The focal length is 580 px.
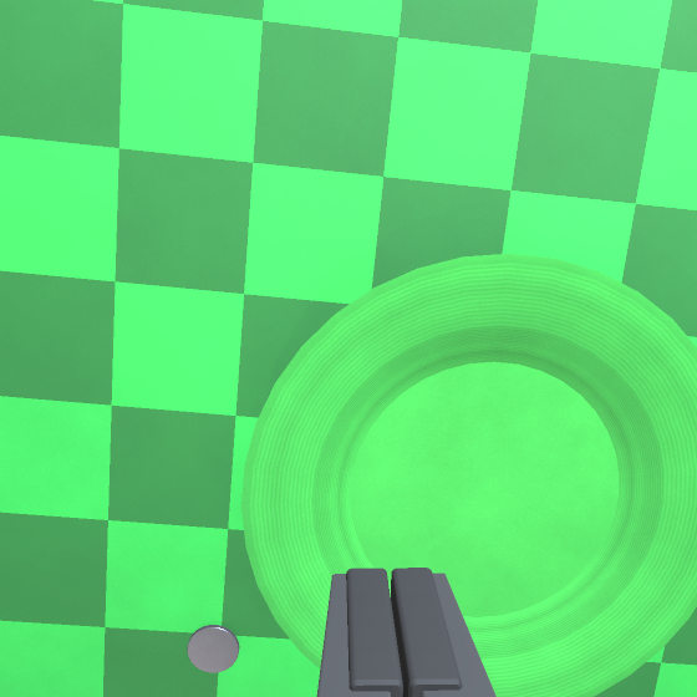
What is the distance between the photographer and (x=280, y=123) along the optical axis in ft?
0.690

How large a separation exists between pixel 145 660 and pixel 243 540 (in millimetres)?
69

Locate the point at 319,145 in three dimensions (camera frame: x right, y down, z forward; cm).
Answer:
(-1.1, -7.4, 21.2)

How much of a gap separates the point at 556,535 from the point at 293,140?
188mm

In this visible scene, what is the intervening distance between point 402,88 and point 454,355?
9.9 centimetres

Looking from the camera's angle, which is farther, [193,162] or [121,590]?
[121,590]

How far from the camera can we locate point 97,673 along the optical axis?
247 mm

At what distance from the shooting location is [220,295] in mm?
220

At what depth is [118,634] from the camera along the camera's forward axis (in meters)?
0.244

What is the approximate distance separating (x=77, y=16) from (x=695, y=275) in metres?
0.246

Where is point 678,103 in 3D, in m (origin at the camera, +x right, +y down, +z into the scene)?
(0.122, -0.090, 0.214)

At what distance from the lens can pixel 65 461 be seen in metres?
0.230

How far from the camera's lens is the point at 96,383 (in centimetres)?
22.5

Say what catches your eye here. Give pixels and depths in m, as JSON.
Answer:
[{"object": "coin", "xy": [213, 649], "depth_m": 0.244}, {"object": "plate", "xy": [489, 466], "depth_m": 0.232}]

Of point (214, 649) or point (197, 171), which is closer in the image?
point (197, 171)

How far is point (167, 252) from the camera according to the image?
21.7cm

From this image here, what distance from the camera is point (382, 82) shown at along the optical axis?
0.209 meters
